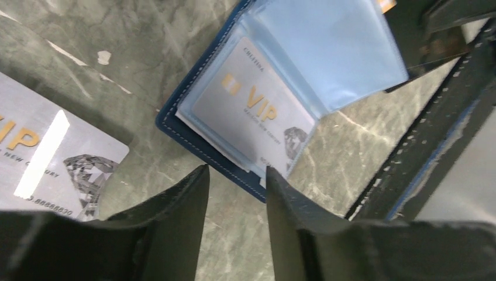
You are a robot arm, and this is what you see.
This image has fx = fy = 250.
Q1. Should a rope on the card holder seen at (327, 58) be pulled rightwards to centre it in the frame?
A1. no

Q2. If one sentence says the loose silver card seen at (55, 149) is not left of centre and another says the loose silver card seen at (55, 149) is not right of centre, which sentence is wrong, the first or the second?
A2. the first

